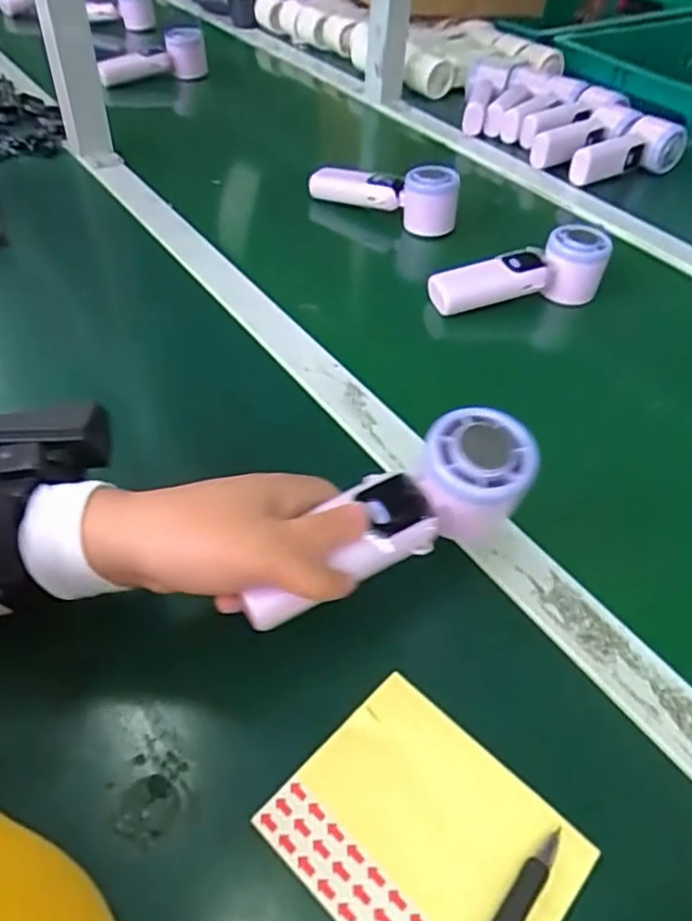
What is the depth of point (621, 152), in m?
0.782
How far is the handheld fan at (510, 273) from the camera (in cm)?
59.7
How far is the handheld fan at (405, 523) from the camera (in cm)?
33.6
